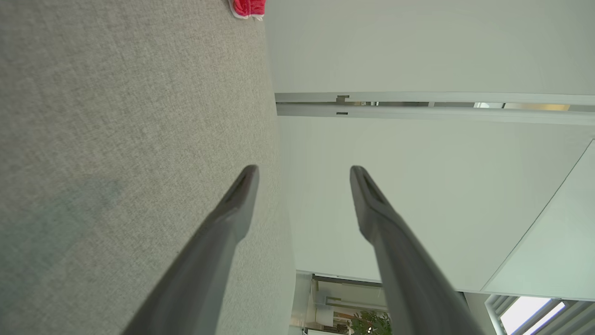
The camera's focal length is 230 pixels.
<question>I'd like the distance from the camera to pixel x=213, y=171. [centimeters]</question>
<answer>20.5 centimeters.</answer>
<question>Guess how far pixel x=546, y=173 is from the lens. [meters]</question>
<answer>0.679 meters.</answer>
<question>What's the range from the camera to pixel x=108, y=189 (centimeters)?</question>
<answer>11.8 centimeters.</answer>
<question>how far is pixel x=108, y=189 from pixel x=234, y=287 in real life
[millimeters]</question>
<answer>190 millimeters.</answer>
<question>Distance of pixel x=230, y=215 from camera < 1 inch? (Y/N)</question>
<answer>N.</answer>
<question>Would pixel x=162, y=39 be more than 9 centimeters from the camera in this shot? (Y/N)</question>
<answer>Y.</answer>
